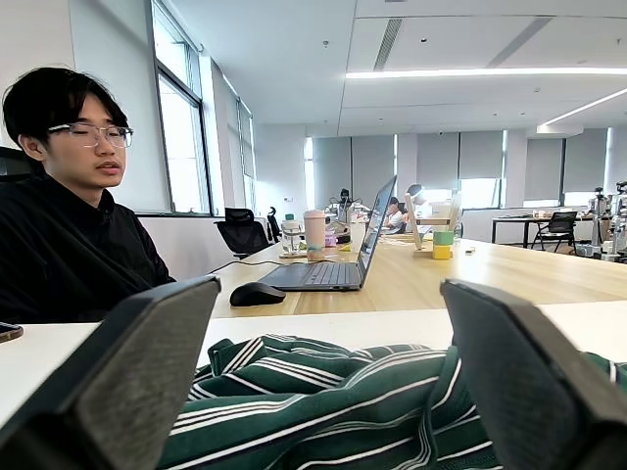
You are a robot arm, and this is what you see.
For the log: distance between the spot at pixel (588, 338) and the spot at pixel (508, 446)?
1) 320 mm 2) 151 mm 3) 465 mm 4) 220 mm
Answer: 1)
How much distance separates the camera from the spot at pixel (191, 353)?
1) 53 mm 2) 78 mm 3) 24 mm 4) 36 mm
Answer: 2)
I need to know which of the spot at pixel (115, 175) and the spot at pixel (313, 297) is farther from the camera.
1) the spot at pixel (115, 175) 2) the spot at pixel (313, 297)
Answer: 1)
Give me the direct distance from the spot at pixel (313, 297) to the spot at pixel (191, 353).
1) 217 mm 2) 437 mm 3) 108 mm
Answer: 2)
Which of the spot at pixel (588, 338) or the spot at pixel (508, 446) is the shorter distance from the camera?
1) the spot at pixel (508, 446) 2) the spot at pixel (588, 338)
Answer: 1)
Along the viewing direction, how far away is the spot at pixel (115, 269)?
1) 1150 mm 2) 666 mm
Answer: 2)
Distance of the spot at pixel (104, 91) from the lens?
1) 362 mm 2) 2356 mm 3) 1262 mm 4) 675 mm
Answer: 4)
